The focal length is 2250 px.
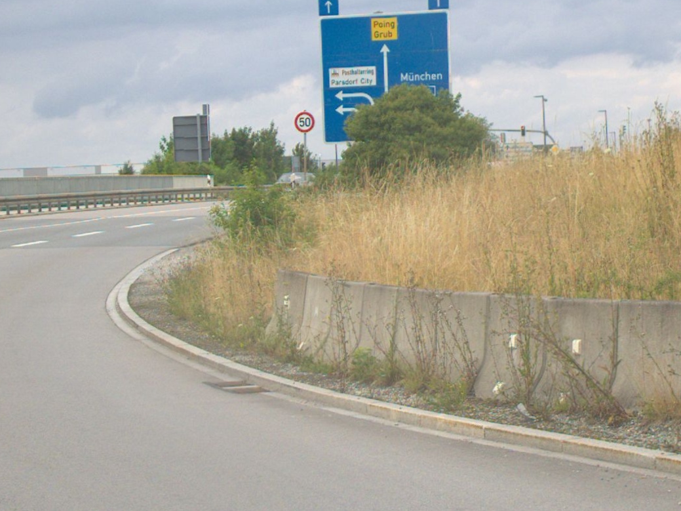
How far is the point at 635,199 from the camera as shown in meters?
22.5

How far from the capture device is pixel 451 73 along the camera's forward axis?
61356mm

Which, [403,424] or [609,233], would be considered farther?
[609,233]

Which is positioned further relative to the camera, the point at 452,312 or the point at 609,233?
the point at 609,233

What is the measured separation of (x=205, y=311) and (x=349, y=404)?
9615mm

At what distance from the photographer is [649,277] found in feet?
51.7

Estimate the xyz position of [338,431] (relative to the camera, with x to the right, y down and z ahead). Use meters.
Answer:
(-0.02, 1.17, 15.09)

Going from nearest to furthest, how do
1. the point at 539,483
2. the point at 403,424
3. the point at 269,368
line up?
the point at 539,483 < the point at 403,424 < the point at 269,368

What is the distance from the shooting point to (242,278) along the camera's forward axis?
27.6 meters

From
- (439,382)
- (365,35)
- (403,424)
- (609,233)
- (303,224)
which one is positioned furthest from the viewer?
(365,35)

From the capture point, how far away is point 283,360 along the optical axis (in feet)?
67.8

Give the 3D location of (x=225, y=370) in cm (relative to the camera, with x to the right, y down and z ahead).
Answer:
(-107, 106, 2086)

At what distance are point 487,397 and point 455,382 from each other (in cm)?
88

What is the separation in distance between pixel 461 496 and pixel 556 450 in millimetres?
2410

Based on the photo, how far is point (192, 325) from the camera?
84.7 feet

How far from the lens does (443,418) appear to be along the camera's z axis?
50.0ft

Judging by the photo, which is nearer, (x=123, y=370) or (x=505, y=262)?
(x=505, y=262)

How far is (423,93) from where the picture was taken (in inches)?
2108

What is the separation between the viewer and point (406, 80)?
203ft

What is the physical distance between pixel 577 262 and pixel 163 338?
755 cm

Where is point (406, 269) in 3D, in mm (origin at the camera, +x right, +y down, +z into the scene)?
(616, 131, 21243)

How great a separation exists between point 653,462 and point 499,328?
4.35 metres

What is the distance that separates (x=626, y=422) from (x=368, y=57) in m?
48.5
